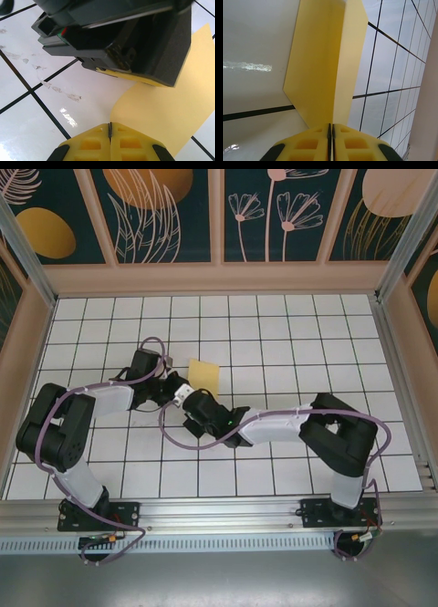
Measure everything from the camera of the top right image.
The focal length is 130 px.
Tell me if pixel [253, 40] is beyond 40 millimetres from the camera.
yes
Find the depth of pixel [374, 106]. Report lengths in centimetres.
approximately 23.6 centimetres
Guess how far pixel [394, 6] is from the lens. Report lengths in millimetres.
approximately 223 millimetres
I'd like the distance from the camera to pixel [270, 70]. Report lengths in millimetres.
approximately 93 millimetres
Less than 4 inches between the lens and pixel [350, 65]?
no
